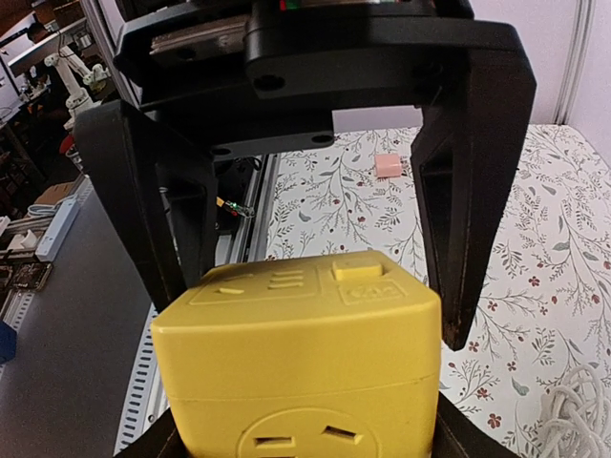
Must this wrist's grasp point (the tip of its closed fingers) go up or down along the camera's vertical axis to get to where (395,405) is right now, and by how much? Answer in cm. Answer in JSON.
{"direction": "up", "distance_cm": 1.7}

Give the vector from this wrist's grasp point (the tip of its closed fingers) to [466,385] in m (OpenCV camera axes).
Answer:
(0.176, 0.123, 0.211)

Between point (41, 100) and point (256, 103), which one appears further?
point (41, 100)

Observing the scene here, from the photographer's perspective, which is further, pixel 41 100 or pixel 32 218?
pixel 41 100

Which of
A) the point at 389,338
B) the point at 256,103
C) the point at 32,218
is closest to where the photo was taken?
the point at 389,338

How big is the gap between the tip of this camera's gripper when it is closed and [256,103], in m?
0.095

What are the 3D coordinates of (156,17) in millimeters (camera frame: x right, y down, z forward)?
(-41, -57, 70)

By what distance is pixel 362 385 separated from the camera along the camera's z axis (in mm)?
56

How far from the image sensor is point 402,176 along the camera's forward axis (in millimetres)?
545

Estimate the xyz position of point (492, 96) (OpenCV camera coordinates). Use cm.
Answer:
(4.2, -3.0, 6.2)

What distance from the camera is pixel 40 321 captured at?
0.452m

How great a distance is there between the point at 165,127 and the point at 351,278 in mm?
70

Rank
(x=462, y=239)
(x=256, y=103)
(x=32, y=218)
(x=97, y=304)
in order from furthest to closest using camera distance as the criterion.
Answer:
1. (x=32, y=218)
2. (x=97, y=304)
3. (x=256, y=103)
4. (x=462, y=239)

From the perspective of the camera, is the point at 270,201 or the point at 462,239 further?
the point at 270,201

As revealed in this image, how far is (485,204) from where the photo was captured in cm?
7.0

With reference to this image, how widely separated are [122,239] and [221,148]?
0.056 m

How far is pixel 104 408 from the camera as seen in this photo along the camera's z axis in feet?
1.106

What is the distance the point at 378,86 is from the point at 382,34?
0.061ft

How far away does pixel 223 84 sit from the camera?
0.084 m

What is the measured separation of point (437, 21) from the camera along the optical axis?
61 mm

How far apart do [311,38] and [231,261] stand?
442mm

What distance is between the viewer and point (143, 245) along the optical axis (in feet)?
0.256

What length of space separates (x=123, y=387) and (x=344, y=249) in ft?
1.211

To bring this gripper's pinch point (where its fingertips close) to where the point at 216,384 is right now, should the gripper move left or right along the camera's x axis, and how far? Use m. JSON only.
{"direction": "left", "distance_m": 0.018}

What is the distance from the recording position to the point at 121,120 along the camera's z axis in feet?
0.222

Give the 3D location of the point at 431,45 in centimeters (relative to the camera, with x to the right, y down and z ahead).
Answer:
(2.8, -4.1, 6.1)

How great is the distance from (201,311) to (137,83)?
0.070 meters
